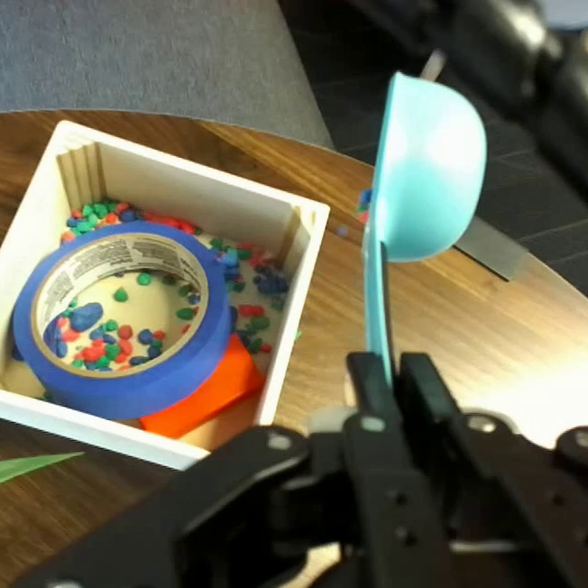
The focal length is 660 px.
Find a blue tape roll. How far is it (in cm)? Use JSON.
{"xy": [139, 390], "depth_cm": 27.7}
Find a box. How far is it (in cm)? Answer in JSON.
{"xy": [95, 165], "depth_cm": 31.8}
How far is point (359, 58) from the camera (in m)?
1.72
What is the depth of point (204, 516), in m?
0.10
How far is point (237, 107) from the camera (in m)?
1.12
